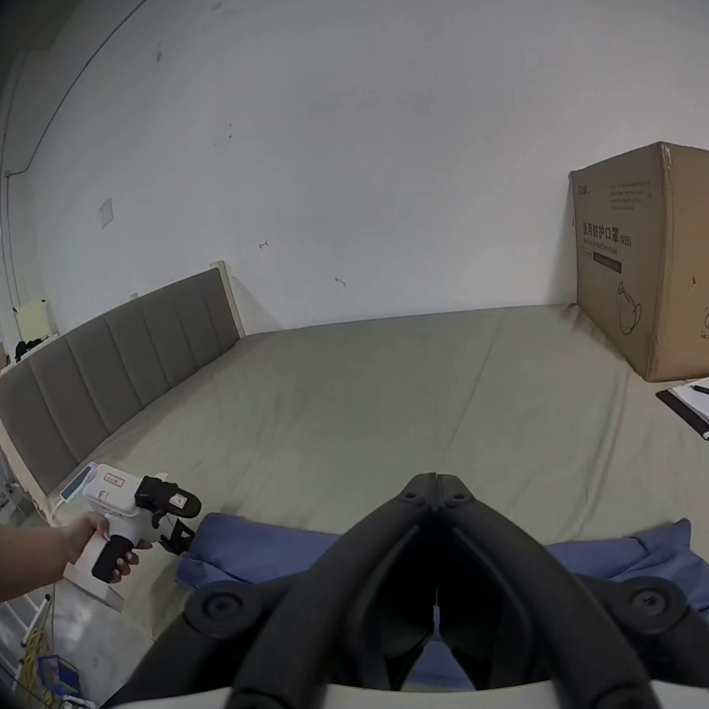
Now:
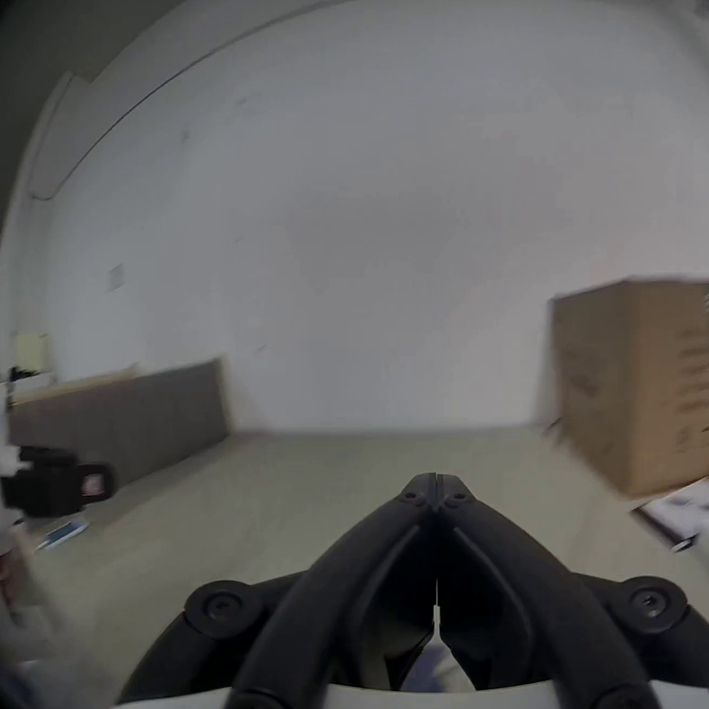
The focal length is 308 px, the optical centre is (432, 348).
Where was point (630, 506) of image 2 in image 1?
[655, 388]
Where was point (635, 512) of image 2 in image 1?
[662, 394]
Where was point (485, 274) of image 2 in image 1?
[497, 147]
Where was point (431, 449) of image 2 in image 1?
[447, 329]
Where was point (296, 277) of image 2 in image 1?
[292, 167]
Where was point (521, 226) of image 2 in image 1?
[534, 99]
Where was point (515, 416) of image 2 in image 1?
[531, 296]
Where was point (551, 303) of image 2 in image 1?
[571, 177]
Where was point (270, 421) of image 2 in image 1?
[278, 320]
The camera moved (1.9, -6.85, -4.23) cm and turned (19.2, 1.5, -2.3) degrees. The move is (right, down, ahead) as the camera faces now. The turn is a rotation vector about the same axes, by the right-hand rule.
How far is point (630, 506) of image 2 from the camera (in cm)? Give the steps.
Match in image 1: (655, 388)
Lens distortion: too large to triangulate
Depth ≈ 53.2 cm
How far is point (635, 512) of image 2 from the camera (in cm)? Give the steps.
Match in image 1: (662, 394)
Lens distortion: too large to triangulate
Depth ≈ 50.2 cm
